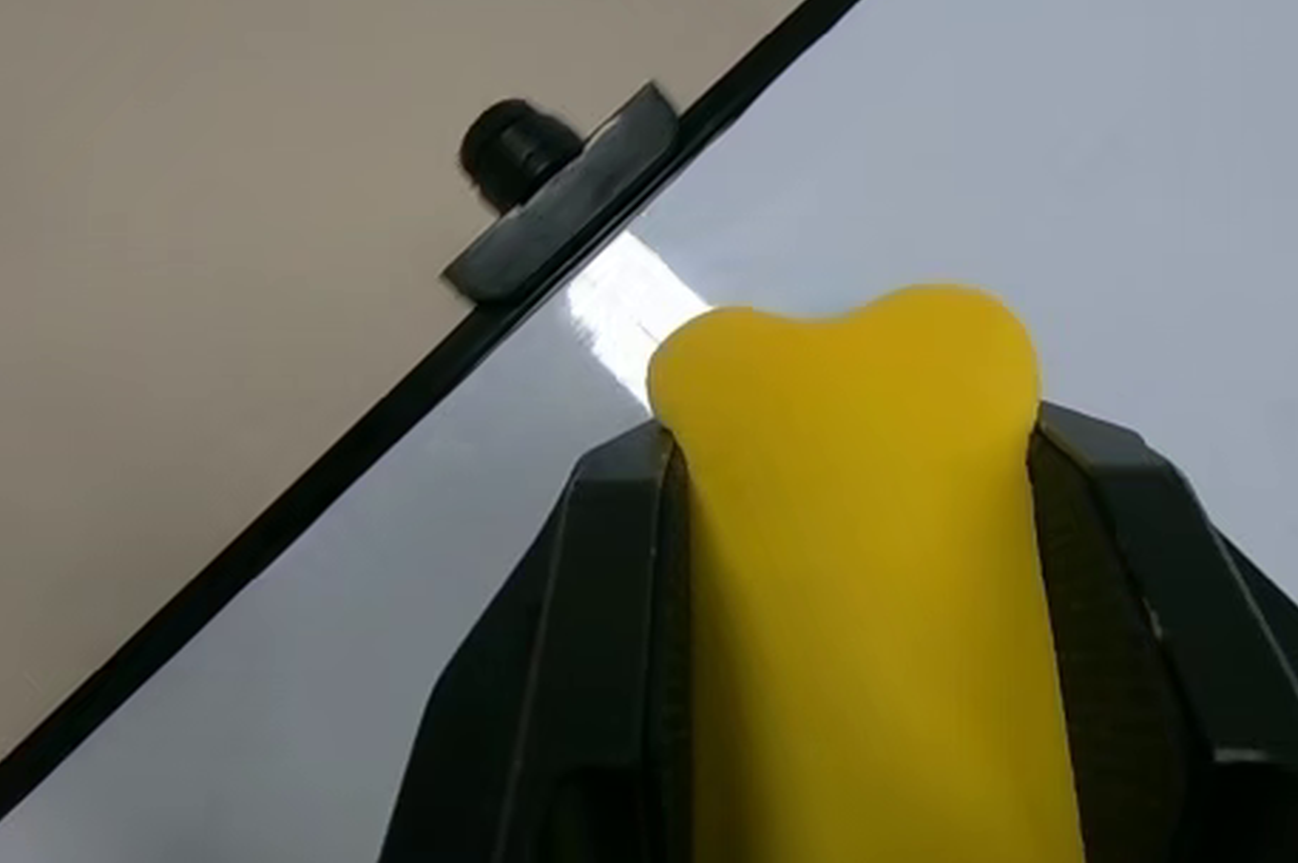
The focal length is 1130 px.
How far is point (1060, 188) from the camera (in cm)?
12.3
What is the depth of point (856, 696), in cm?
8.5
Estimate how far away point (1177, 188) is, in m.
0.121
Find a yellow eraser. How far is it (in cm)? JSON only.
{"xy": [887, 827], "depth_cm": 8.2}
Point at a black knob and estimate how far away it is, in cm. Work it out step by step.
Pixel: (515, 146)
Endpoints: (475, 183), (549, 117)
Apparent size = √((549 - 475)² + (183 - 117)²) = 99 px
True size ≈ 1.2 cm
Distance = focal length × true size / apparent size = 1130 × 1.2 / 99 = 13.7 cm
